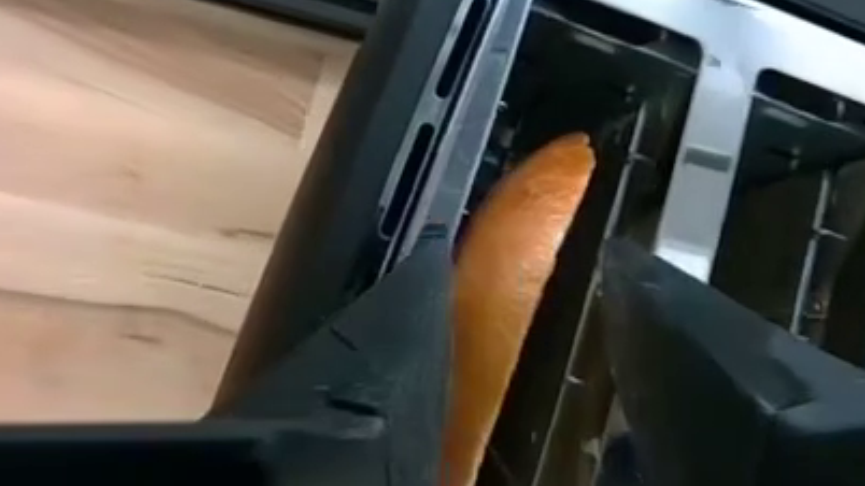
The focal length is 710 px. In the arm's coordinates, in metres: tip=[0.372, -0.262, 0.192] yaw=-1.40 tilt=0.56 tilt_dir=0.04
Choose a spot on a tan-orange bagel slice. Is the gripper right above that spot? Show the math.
Tan-orange bagel slice: pixel (519, 222)
Where the gripper would land: (530, 281)
Offset right in the image ~ -0.002 m
Offset up in the image ~ 0.011 m
Image right, in the arm's axes = (cos(yaw), sin(yaw)) = (cos(-1.40), sin(-1.40)) = (0.170, -0.985)
Image up, in the arm's axes = (-sin(yaw), cos(yaw)) = (0.985, 0.170)
Move = offset right * image right + offset up * image up = -0.002 * (0.170, -0.985) + 0.011 * (0.985, 0.170) = (0.010, 0.004) m
Target = tip + move = (0.372, -0.262) + (0.010, 0.004) = (0.382, -0.258) m
Distance to move = sqrt(0.010**2 + 0.004**2) = 0.011 m
Lined up (within 0.02 m)? 0.011 < 0.02, so yes
